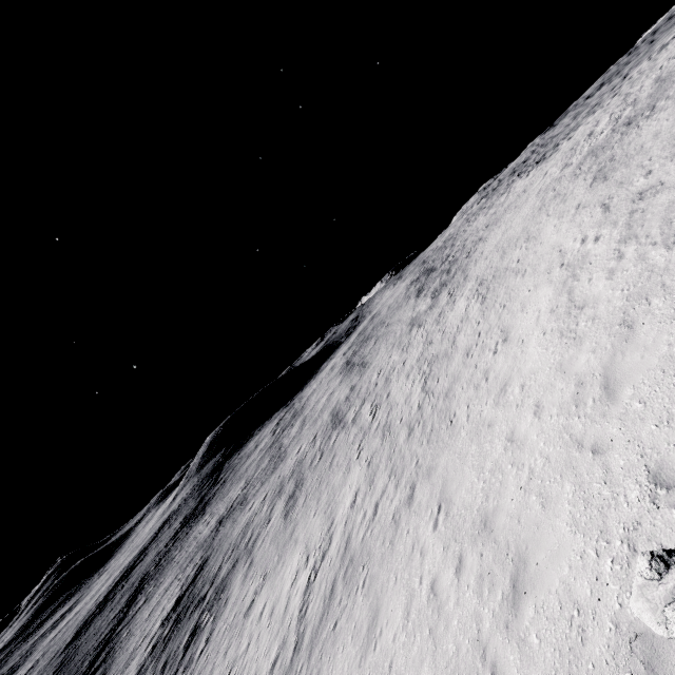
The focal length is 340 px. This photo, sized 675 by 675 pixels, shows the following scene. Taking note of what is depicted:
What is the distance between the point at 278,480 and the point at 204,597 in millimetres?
10946

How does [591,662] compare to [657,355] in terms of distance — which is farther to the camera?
[657,355]

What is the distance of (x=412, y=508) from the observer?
465 inches

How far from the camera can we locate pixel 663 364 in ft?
19.6

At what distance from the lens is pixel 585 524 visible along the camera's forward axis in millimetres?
5715

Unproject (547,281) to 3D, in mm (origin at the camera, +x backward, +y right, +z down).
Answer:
(-12656, 7890, -2116)

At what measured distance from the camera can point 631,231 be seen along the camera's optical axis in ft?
30.8

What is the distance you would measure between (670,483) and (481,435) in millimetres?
5777

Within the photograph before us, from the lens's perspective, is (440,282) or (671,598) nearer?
(671,598)

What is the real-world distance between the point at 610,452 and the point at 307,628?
14.1 meters

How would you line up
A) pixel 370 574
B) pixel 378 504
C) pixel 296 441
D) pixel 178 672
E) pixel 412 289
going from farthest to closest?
pixel 412 289
pixel 296 441
pixel 178 672
pixel 378 504
pixel 370 574

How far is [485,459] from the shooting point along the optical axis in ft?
31.5

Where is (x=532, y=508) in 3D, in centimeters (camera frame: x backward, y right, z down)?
(-701, 404, 356)

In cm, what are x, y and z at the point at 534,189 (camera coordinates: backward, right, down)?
(-2709, 1579, -1190)

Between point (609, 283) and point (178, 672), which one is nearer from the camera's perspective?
point (609, 283)

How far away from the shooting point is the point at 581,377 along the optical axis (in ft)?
25.6

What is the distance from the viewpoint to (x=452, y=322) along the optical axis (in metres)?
21.2

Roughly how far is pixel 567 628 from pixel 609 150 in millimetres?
19308

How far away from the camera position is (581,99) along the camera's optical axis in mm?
67188

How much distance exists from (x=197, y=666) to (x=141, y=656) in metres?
14.9

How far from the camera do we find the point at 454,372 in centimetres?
1576

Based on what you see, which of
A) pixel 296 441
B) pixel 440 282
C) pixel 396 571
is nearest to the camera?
pixel 396 571

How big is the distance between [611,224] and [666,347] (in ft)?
21.7
